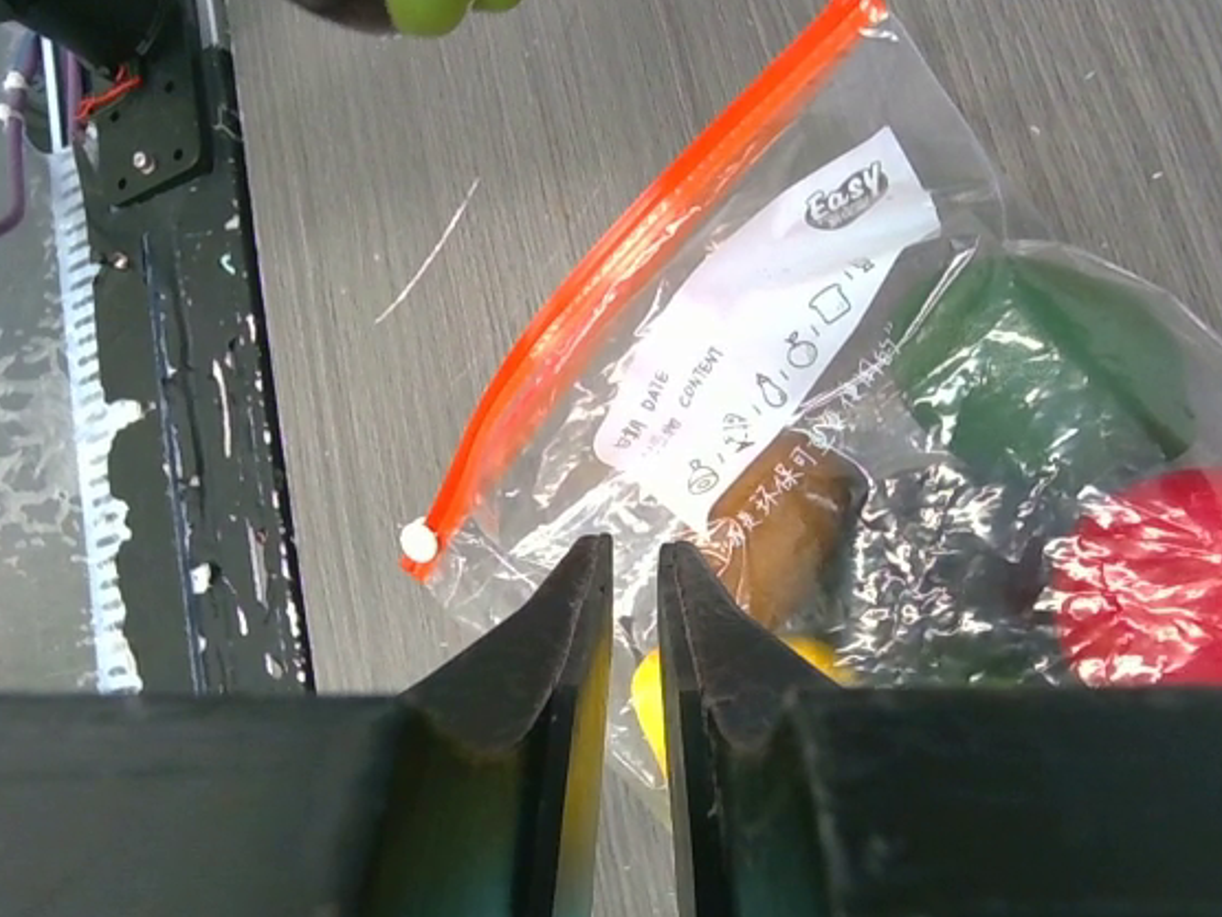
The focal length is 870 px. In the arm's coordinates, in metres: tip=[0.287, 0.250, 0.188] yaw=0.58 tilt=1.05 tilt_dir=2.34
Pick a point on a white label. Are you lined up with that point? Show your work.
White label: pixel (724, 368)
Spot straight below the gripper: (761, 568)
Gap right in the image ~ -0.011 m
Gap up in the image ~ 0.063 m
Image right, in the arm's axes = (cos(yaw), sin(yaw)) = (cos(0.58), sin(0.58)) = (0.836, 0.548)
Image up, in the arm's axes = (-sin(yaw), cos(yaw)) = (-0.548, 0.836)
Move = gap right * image right + gap up * image up = -0.011 * (0.836, 0.548) + 0.063 * (-0.548, 0.836) = (-0.044, 0.047) m
New position = tip + move = (0.287, 0.250) + (-0.044, 0.047) = (0.243, 0.297) m
Length of the move = sqrt((-0.044)**2 + 0.047**2) = 0.064 m
Lined up (within 0.02 m)? 0.064 >= 0.02, so no
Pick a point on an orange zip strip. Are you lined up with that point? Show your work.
Orange zip strip: pixel (620, 267)
Spot straight below the gripper: (761, 568)
Gap right in the image ~ -0.031 m
Gap up in the image ~ 0.085 m
Image right, in the arm's axes = (cos(yaw), sin(yaw)) = (cos(0.58), sin(0.58)) = (0.836, 0.548)
Image up, in the arm's axes = (-sin(yaw), cos(yaw)) = (-0.548, 0.836)
Move = gap right * image right + gap up * image up = -0.031 * (0.836, 0.548) + 0.085 * (-0.548, 0.836) = (-0.072, 0.054) m
New position = tip + move = (0.287, 0.250) + (-0.072, 0.054) = (0.215, 0.304) m
Length of the move = sqrt((-0.072)**2 + 0.054**2) = 0.090 m
Lined up (within 0.02 m)? 0.090 >= 0.02, so no
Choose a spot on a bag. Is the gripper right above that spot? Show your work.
Bag: pixel (961, 456)
Spot straight below the gripper: (761, 568)
Gap right in the image ~ 0.059 m
Gap up in the image ~ 0.032 m
Image right, in the arm's axes = (cos(yaw), sin(yaw)) = (cos(0.58), sin(0.58)) = (0.836, 0.548)
Image up, in the arm's axes = (-sin(yaw), cos(yaw)) = (-0.548, 0.836)
Move = gap right * image right + gap up * image up = 0.059 * (0.836, 0.548) + 0.032 * (-0.548, 0.836) = (0.032, 0.059) m
New position = tip + move = (0.287, 0.250) + (0.032, 0.059) = (0.319, 0.309) m
Length of the move = sqrt(0.032**2 + 0.059**2) = 0.067 m
Lined up (within 0.02 m)? 0.067 >= 0.02, so no
